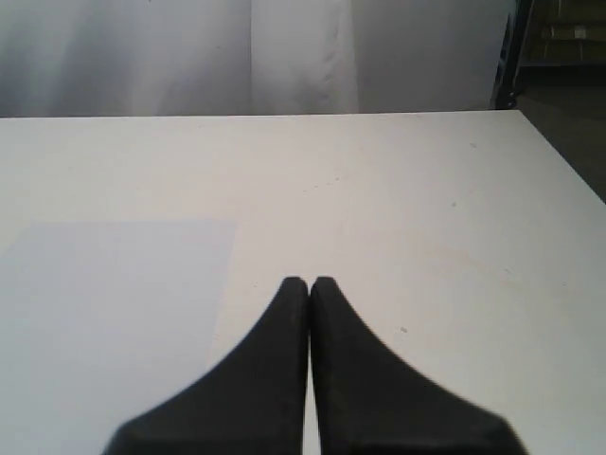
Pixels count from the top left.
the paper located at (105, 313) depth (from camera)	14.2 inches
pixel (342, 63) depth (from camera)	28.5 inches
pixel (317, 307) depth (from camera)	3.9 inches
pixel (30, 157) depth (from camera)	22.4 inches
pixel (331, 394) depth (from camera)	2.6 inches
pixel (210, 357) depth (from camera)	12.9 inches
